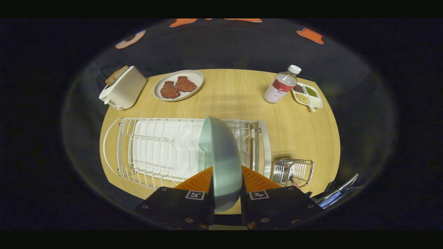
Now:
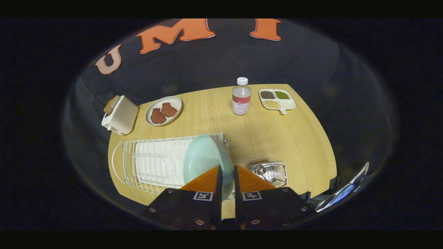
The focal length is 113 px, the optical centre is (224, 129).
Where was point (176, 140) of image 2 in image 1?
[192, 122]
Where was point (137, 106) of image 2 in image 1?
[146, 78]
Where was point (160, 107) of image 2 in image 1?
[174, 80]
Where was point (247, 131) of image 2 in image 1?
[275, 122]
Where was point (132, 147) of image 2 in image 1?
[131, 127]
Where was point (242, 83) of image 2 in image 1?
[290, 71]
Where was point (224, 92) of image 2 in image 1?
[253, 75]
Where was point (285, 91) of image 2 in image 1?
[313, 89]
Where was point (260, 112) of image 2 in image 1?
[290, 104]
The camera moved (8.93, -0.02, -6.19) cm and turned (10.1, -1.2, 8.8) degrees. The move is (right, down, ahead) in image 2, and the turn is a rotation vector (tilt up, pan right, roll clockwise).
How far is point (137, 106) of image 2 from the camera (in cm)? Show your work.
Same point in image 1: (146, 78)
Lens distortion: too large to triangulate
Estimated depth ≈ 48.0 cm
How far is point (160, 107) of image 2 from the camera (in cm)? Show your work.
Same point in image 1: (174, 80)
Lens distortion: too large to triangulate
Estimated depth ≈ 46.3 cm
